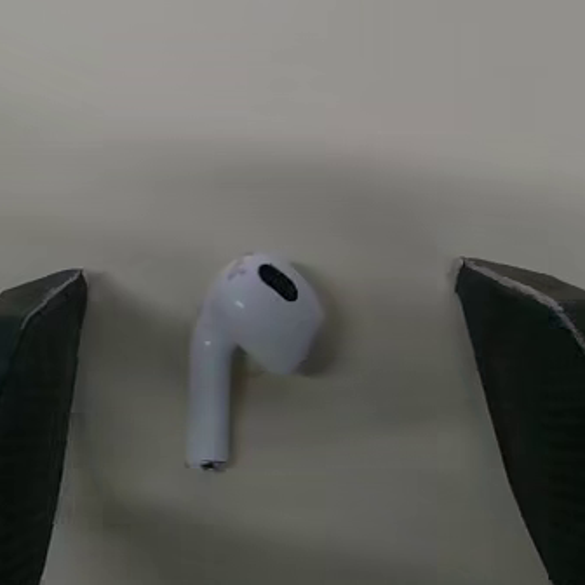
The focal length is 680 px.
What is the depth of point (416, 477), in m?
0.095
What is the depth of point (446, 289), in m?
0.106
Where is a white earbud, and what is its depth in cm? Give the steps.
Position in the image: (262, 309)
Endpoints: (188, 463), (287, 264)
Size in the image = √((287 − 188)² + (463 − 264)²) = 222 px
Physical size ≈ 3.3 cm
Distance from the camera = focal length × physical size ÷ size in the image = 680 × 3.3 ÷ 222 = 10.1 cm
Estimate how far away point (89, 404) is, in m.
0.101
